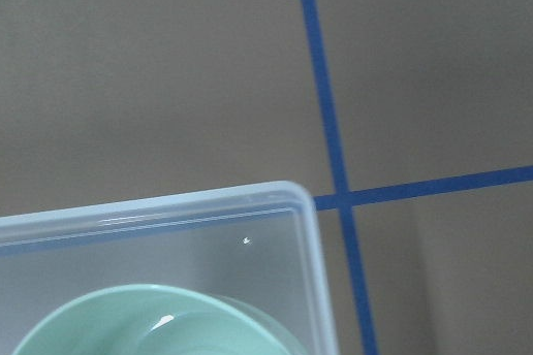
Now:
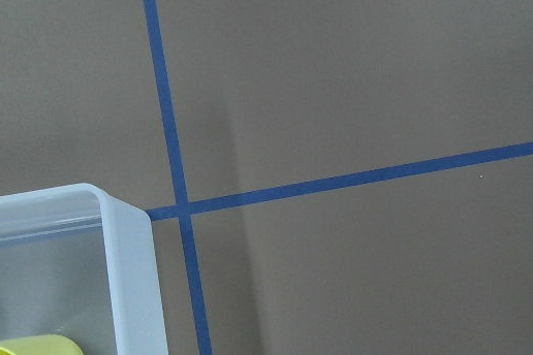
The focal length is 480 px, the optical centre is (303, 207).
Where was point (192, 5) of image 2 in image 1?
out of view
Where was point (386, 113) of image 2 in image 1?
out of view
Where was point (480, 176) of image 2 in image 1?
out of view
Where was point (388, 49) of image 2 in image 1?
out of view
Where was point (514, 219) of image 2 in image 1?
out of view
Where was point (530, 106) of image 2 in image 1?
out of view
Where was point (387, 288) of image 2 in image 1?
out of view
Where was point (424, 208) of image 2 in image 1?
out of view
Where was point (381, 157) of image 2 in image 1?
out of view
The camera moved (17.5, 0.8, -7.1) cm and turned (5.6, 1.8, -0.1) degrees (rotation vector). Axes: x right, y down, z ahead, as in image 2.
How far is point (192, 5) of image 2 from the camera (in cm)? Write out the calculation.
Same point in image 1: out of view, so can't triangulate
Estimated depth ~ 39.9 cm
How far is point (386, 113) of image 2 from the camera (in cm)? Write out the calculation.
Same point in image 1: out of view, so can't triangulate
Estimated depth ~ 39.0 cm
